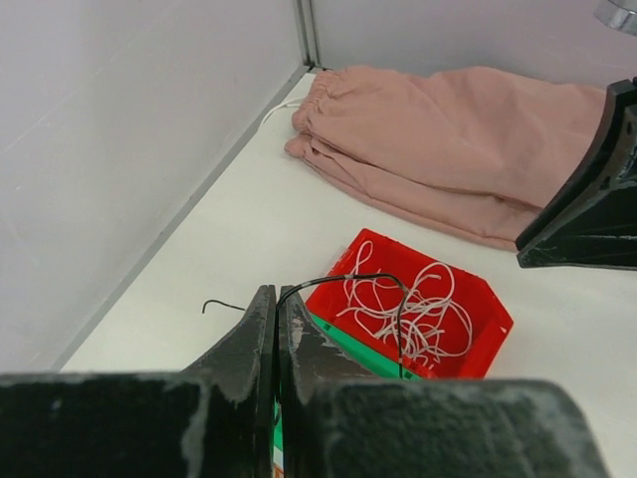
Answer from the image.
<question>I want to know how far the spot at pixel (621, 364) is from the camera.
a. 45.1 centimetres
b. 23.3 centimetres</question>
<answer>a. 45.1 centimetres</answer>
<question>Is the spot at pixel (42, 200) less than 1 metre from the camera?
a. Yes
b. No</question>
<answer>a. Yes</answer>
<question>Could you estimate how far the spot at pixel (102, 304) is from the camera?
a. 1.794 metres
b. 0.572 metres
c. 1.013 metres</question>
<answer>b. 0.572 metres</answer>
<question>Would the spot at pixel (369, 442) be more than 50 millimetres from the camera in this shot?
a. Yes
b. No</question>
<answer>b. No</answer>
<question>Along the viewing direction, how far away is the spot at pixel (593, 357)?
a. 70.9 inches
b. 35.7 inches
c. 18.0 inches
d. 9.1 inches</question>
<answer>c. 18.0 inches</answer>
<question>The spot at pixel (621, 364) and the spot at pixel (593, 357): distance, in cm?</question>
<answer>2.4 centimetres</answer>
